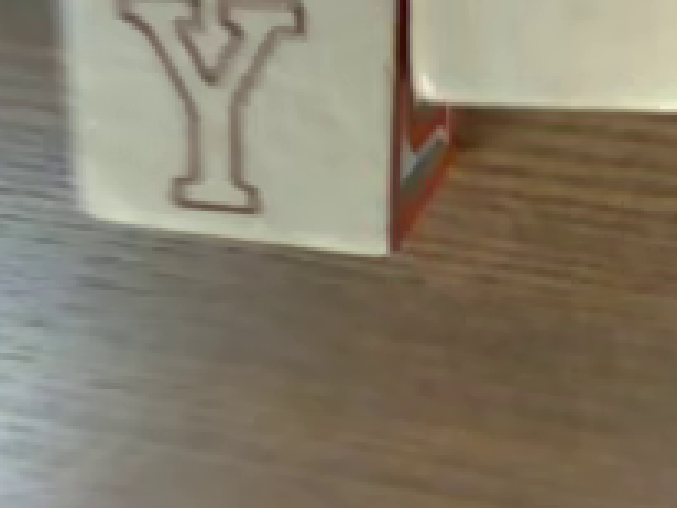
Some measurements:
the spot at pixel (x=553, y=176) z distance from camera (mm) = 126
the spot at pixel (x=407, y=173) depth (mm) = 108
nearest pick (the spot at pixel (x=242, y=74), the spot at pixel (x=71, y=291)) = spot at pixel (x=242, y=74)
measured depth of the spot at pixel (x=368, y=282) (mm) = 138
